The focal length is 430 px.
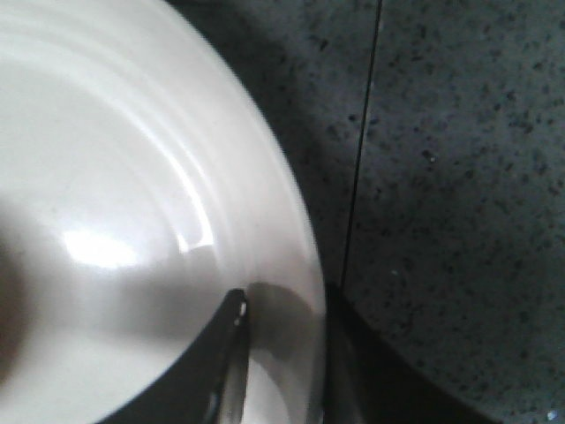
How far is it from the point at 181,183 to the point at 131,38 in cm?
3.6

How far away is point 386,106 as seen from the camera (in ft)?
0.403

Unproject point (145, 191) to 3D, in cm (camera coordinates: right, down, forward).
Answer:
(-3.7, -0.3, 11.9)

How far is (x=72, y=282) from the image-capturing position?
12.7 cm

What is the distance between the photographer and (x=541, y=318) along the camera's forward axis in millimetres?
128

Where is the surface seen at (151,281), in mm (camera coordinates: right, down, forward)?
(-37, 23, 126)

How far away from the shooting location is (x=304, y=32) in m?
0.122

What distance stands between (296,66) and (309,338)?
0.073 meters

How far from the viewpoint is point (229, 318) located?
0.313 feet

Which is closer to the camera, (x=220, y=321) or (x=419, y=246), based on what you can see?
(x=220, y=321)

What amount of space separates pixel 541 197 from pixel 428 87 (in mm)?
45

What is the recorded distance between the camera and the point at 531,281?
12.7cm

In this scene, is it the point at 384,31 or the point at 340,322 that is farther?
the point at 384,31

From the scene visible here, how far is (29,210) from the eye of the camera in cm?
12.4

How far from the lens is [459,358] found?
0.131 m

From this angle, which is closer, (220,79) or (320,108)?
(220,79)

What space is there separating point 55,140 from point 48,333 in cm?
5.7

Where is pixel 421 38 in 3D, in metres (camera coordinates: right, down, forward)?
(0.039, -0.045, 0.120)

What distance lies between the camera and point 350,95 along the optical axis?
0.123 meters

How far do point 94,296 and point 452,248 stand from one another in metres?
0.105

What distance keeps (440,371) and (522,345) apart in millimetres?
25
